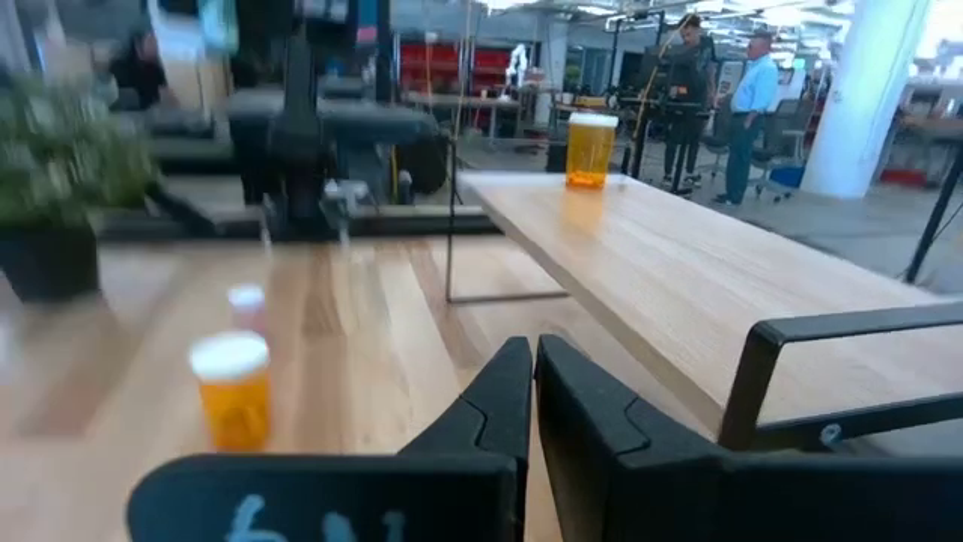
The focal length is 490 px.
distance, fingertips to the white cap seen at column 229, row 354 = 26.2 centimeters
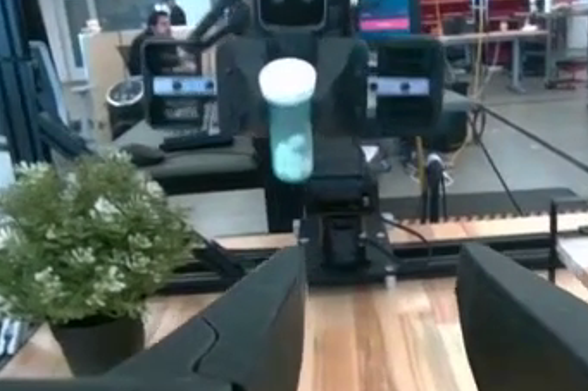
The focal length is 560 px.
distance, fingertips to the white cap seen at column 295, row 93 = 17.7 centimeters
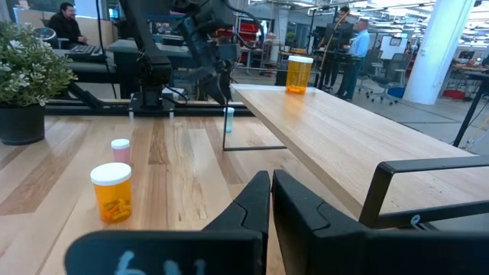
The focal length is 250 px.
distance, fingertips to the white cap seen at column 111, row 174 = 26.0 centimeters
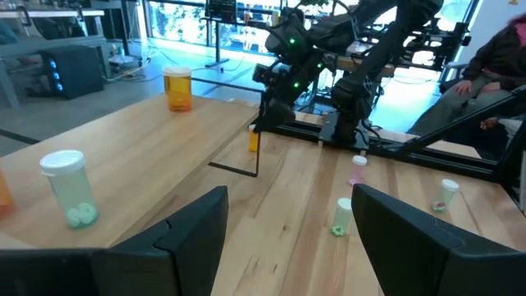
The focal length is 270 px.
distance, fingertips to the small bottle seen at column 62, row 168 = 18.4 centimeters
